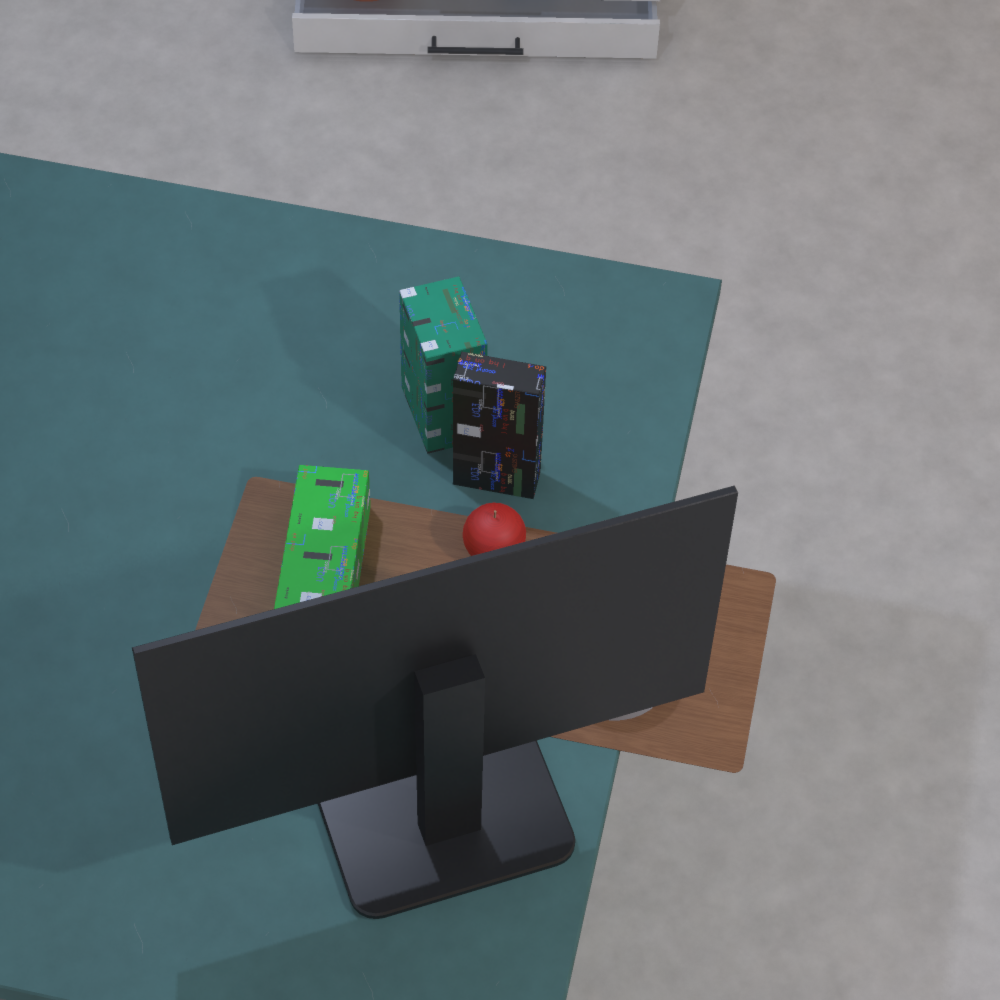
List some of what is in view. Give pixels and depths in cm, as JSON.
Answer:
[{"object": "monitor", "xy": [437, 699], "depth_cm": 197.7}]

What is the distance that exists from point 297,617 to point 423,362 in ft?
1.84

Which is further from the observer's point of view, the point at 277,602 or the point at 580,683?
the point at 277,602

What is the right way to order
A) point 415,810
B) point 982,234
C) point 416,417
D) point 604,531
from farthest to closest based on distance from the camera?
point 982,234, point 416,417, point 415,810, point 604,531

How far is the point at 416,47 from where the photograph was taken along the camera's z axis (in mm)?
3865

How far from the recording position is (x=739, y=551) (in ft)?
10.84

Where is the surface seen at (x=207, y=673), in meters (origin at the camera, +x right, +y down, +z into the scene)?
(-0.236, 0.140, 1.878)

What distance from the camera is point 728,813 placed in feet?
10.02

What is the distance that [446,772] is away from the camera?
6.834 feet

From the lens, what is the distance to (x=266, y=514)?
2417 mm

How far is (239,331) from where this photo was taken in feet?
8.41

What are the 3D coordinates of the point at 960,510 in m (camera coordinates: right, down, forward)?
(0.663, 0.015, 3.354)

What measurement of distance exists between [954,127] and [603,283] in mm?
1402

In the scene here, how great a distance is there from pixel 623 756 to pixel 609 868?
168mm

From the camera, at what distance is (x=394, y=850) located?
2.18 m

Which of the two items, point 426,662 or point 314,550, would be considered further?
point 314,550

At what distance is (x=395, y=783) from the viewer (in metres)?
2.22

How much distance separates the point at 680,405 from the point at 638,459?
8.8 centimetres
